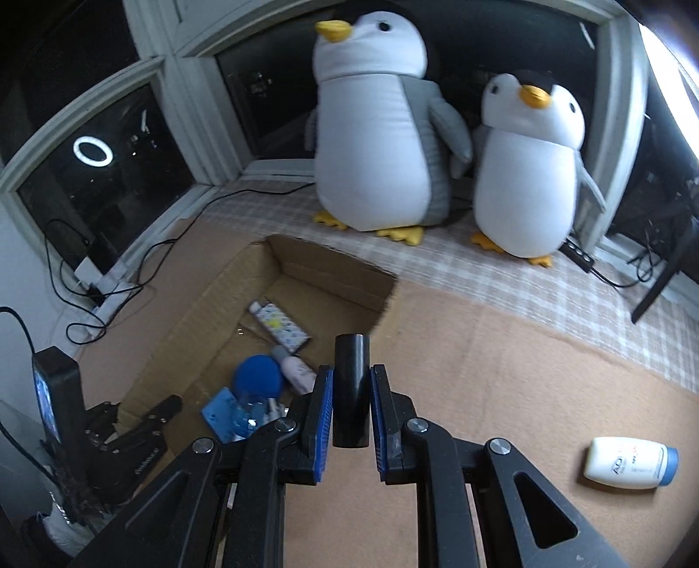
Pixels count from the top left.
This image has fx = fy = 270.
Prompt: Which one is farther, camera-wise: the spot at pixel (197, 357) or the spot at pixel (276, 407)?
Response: the spot at pixel (197, 357)

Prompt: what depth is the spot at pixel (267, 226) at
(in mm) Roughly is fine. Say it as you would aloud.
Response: three hundred ninety-eight millimetres

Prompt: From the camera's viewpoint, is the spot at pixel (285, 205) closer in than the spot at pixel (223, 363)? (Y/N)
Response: N

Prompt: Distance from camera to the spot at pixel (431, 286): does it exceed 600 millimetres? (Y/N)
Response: N

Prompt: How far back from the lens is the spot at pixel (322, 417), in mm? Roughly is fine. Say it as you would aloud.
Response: eighty-three millimetres

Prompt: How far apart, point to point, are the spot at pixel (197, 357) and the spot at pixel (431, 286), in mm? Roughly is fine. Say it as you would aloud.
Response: two hundred fifty-nine millimetres

